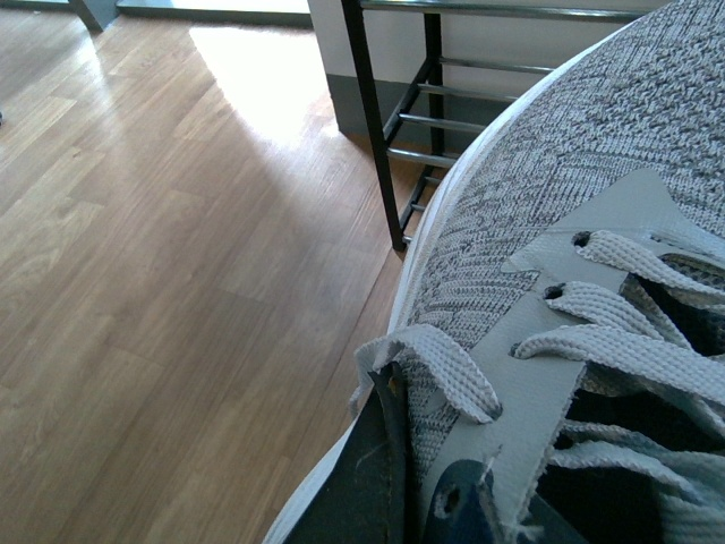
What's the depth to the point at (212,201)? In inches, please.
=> 34
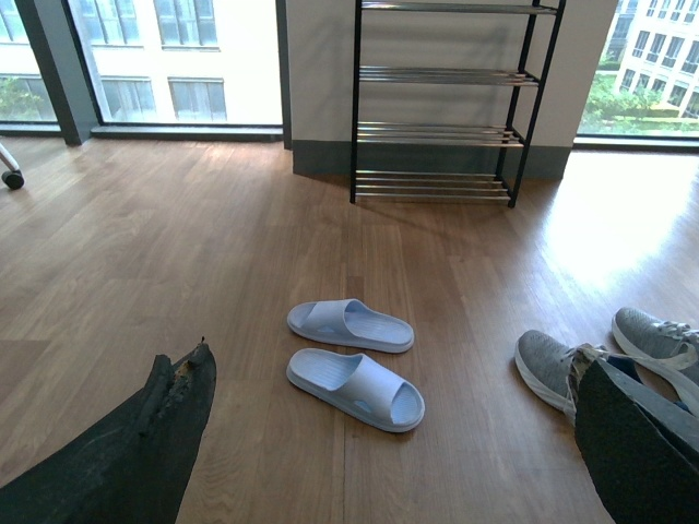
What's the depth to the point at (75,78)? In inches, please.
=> 69
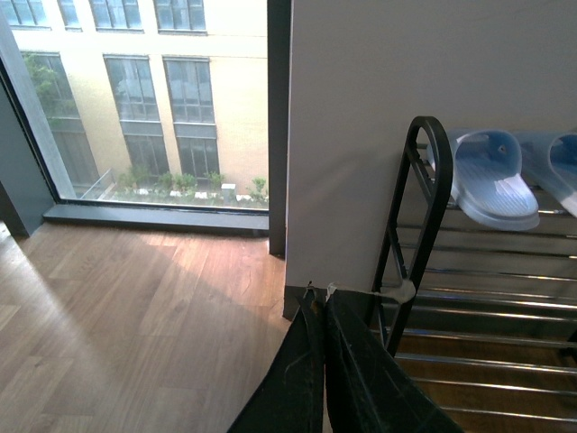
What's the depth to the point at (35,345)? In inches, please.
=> 29
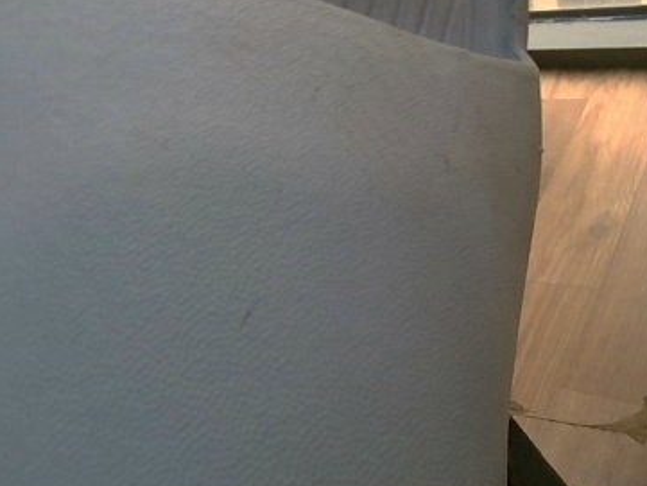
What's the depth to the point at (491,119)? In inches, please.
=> 3
